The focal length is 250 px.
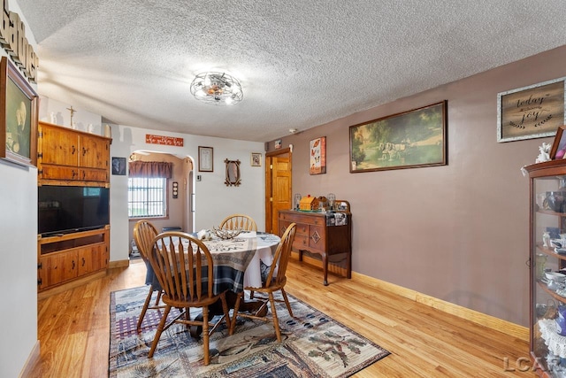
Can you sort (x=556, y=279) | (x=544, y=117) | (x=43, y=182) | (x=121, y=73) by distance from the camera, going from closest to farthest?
1. (x=556, y=279)
2. (x=544, y=117)
3. (x=121, y=73)
4. (x=43, y=182)

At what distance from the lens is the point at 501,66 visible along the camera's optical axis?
2.24 meters

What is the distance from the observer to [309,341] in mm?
2057

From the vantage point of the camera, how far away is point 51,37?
1851 millimetres

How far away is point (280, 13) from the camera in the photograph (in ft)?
5.26

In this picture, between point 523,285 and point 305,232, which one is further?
point 305,232

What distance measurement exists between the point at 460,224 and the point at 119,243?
478 cm

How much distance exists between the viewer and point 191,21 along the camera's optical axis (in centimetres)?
168

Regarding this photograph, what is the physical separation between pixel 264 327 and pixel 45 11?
281cm

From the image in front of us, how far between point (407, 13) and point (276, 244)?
6.28 feet

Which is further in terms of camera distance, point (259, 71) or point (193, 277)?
point (259, 71)

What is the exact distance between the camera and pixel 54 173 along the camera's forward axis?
306 cm

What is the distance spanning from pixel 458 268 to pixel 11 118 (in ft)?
12.0

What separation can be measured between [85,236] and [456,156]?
15.3 ft

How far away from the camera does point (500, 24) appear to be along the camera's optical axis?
5.51 ft

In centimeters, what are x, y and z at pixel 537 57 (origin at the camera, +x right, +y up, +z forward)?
(207, 107, 205)

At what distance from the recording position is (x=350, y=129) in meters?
3.69

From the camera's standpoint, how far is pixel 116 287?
3.28m

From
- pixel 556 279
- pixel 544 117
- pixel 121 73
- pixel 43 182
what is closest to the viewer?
pixel 556 279

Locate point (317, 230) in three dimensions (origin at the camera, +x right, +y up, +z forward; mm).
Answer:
(473, -577, 3508)

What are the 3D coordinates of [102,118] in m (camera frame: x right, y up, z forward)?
(-2.78, 1.09, 3.89)

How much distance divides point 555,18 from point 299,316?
2957 mm
